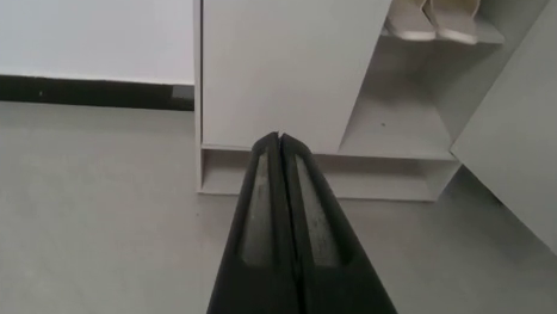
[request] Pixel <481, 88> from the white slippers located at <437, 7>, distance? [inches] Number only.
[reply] 5.0
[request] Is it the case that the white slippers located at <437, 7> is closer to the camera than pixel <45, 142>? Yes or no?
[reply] Yes
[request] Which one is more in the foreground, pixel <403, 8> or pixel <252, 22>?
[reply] pixel <252, 22>
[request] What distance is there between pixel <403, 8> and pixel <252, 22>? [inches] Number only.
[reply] 7.9
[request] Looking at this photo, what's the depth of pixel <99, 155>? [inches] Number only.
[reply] 25.2
